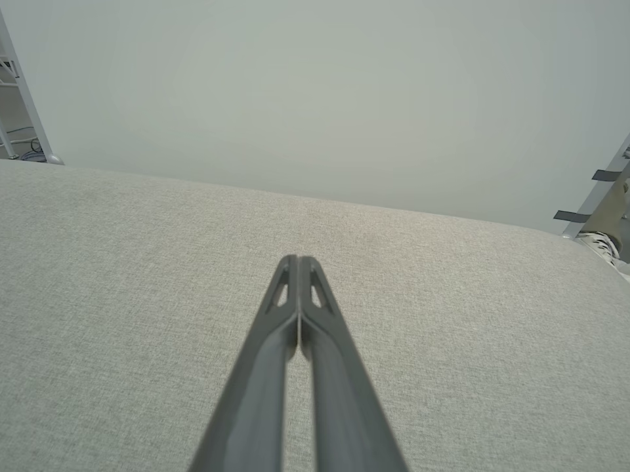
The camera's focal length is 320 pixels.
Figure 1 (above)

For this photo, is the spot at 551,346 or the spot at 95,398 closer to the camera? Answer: The spot at 95,398
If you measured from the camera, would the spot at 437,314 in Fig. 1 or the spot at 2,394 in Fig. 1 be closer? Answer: The spot at 2,394 in Fig. 1
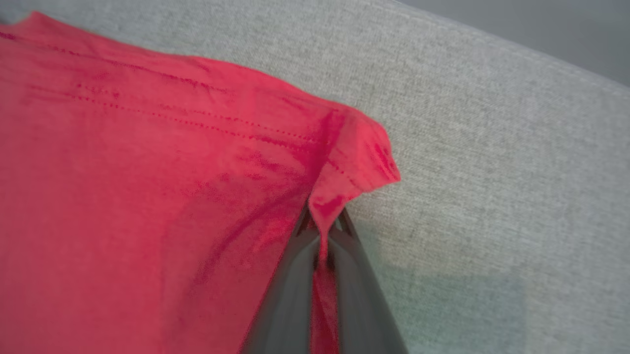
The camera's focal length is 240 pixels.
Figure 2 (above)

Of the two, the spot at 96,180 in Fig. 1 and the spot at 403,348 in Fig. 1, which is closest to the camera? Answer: The spot at 403,348 in Fig. 1
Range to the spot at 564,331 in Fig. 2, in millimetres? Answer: 84 mm
